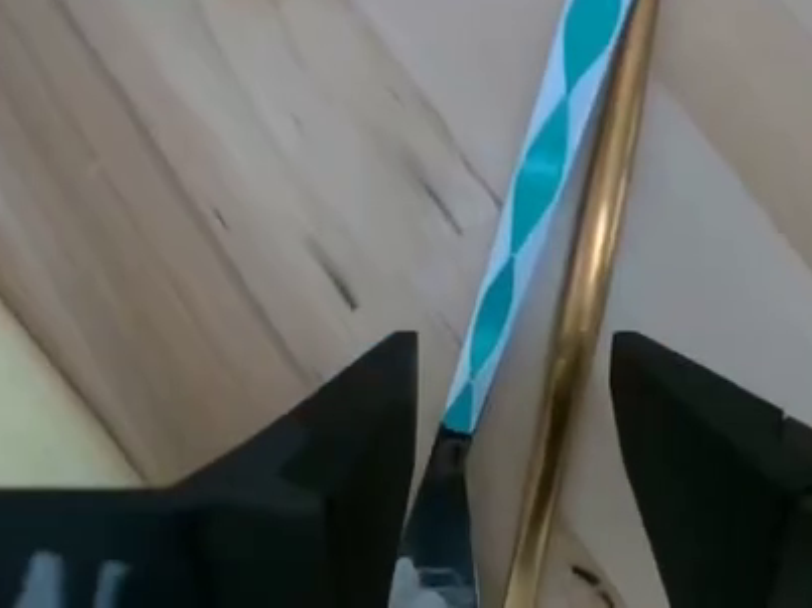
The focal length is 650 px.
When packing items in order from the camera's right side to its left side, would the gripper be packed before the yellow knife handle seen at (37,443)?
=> yes
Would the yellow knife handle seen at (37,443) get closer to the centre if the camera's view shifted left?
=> yes
